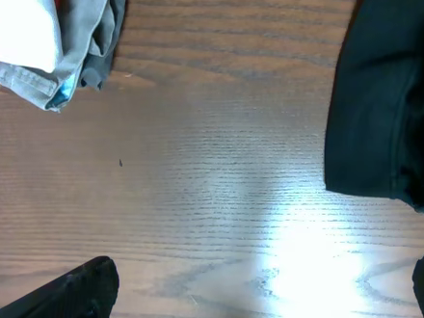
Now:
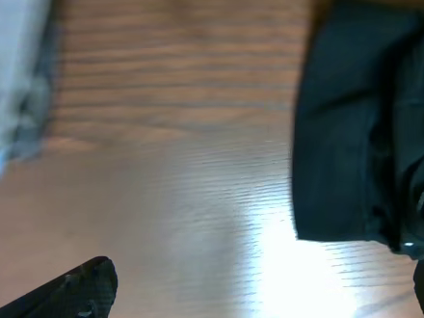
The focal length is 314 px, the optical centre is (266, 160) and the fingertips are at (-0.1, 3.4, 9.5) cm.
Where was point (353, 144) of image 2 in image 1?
[390, 103]
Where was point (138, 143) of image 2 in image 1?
[191, 84]
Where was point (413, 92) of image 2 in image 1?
out of view
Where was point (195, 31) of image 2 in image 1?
out of view
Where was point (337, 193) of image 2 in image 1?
[369, 149]
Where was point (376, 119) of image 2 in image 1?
[415, 80]
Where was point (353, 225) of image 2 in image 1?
[380, 180]
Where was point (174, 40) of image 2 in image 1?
out of view
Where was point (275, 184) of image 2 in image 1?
[310, 136]
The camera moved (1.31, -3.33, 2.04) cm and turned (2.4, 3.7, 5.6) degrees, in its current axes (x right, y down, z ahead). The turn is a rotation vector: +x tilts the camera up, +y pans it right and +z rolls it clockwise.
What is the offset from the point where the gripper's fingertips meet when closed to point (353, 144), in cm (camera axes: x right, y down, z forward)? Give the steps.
Match in image 1: (390, 103)
Lens distortion: small
Without the rotation = (390, 103) rotated by (-2.4, -3.7, -5.6) degrees = (361, 107)
Disparity in y = 107 − 144 = -37 px
Pixels from centre = 107 − 160 = -53 px
Depth = (focal length × move down − pixels from centre × move ahead) ÷ disparity = (314 × (-3.33) − (-53) × 2.04) ÷ (-37) = (-1045.62 − (-108.12)) ÷ (-37) = -937.5 ÷ (-37) = 25.3 cm
Right of the camera = (x − centre x) × depth ÷ focal length = (353 − 266) × 25.3 ÷ 314 = 7.0 cm
Down from the camera = (y − centre y) × depth ÷ focal length = (144 − 160) × 25.3 ÷ 314 = -1.3 cm
Offset = (right, down, depth) − fingertips = (7.0, -1.3, 25.3) − (-0.1, 3.4, 9.5) = (7.1, -4.7, 15.8) cm
Between the fingers? no
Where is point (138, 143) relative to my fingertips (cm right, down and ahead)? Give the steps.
Match in image 1: (191, 84)
Lens distortion: small
Without the rotation = (191, 84) rotated by (-2.4, -3.7, -5.6) degrees = (163, 105)
Disparity in y = 105 − 143 = -38 px
Pixels from centre = 105 − 160 = -55 px
Depth = (focal length × move down − pixels from centre × move ahead) ÷ disparity = (314 × (-3.33) − (-55) × 2.04) ÷ (-38) = (-1045.62 − (-112.2)) ÷ (-38) = -933.42 ÷ (-38) = 24.6 cm
Right of the camera = (x − centre x) × depth ÷ focal length = (138 − 266) × 24.6 ÷ 314 = -10.0 cm
Down from the camera = (y − centre y) × depth ÷ focal length = (143 − 160) × 24.6 ÷ 314 = -1.3 cm
Offset = (right, down, depth) − fingertips = (-10.0, -1.3, 24.6) − (-0.1, 3.4, 9.5) = (-9.9, -4.7, 15.1) cm
Between the fingers? no
